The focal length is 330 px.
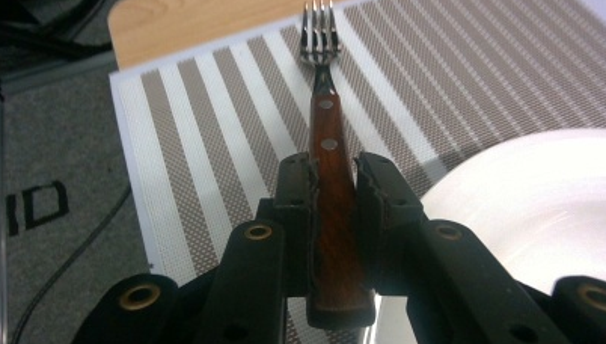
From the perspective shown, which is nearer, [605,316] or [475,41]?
[605,316]

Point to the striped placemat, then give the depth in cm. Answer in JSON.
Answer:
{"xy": [210, 141], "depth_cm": 18.0}

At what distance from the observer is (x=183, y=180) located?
0.561 feet

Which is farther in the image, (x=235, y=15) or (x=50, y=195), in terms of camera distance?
(x=50, y=195)

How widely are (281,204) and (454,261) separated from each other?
0.127ft

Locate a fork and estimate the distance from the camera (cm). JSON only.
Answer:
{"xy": [326, 132], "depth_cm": 14.0}

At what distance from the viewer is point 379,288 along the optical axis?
3.23 inches

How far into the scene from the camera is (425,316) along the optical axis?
0.066 metres

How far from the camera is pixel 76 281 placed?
0.752 metres

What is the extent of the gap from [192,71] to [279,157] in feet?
0.263

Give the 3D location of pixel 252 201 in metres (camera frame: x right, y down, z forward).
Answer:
(-0.026, 0.015, 0.166)

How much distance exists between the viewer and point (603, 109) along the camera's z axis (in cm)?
18.5

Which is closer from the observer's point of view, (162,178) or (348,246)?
(348,246)

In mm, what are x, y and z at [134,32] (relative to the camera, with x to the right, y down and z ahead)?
(-125, -104, 241)

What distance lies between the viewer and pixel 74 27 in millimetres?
1030

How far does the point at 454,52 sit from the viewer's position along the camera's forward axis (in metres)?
0.203

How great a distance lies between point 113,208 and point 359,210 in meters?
0.876

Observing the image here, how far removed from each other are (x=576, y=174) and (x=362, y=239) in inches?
4.36

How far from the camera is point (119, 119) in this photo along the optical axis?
18.6 centimetres
